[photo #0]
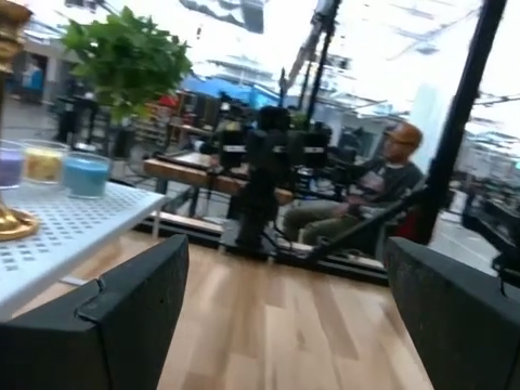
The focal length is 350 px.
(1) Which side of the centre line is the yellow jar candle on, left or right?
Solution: left
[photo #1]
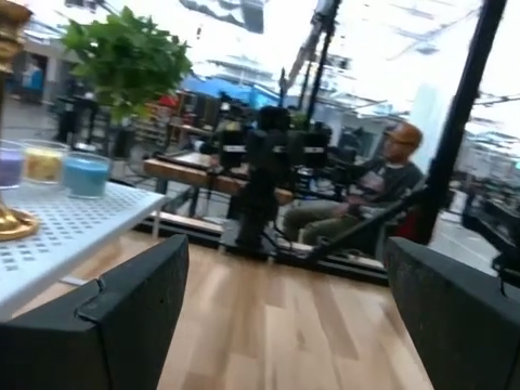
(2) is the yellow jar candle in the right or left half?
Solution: left
